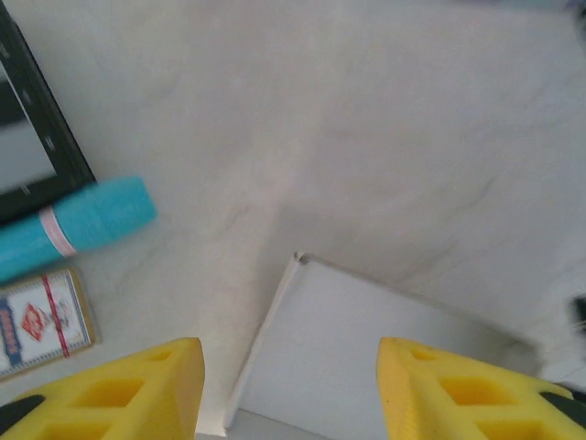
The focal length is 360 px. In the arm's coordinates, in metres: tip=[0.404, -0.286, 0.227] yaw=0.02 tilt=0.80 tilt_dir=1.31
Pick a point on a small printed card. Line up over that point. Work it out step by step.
Small printed card: at (46, 324)
Spot straight below the gripper: (215, 342)
Offset right in the picture ≈ -0.115 m
Offset up in the picture ≈ 0.012 m
Picture right, in the arm's axes = (cos(yaw), sin(yaw)) = (cos(0.02), sin(0.02)) = (1.000, 0.020)
Picture up, in the arm's axes = (-sin(yaw), cos(yaw)) = (-0.020, 1.000)
Move = offset right · picture right + offset up · picture up = -0.115 · (1.000, 0.020) + 0.012 · (-0.020, 1.000) = (-0.115, 0.010) m
New position = tip + move = (0.404, -0.286) + (-0.115, 0.010) = (0.289, -0.276) m
Distance to move = √((-0.115)² + 0.010²) = 0.115 m
Lined up to begin with (within 0.02 m)? 0.115 ≥ 0.02, so no
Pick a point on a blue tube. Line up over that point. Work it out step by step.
Blue tube: at (106, 211)
Spot straight below the gripper: (215, 342)
Offset right in the picture ≈ -0.082 m
Offset up in the picture ≈ 0.087 m
Picture right, in the arm's axes = (cos(yaw), sin(yaw)) = (cos(0.02), sin(0.02)) = (1.000, 0.020)
Picture up, in the arm's axes = (-sin(yaw), cos(yaw)) = (-0.020, 1.000)
Move = offset right · picture right + offset up · picture up = -0.082 · (1.000, 0.020) + 0.087 · (-0.020, 1.000) = (-0.084, 0.085) m
New position = tip + move = (0.404, -0.286) + (-0.084, 0.085) = (0.320, -0.201) m
Distance to move = √((-0.084)² + 0.085²) = 0.120 m
Lined up to begin with (within 0.02 m)? 0.120 ≥ 0.02, so no
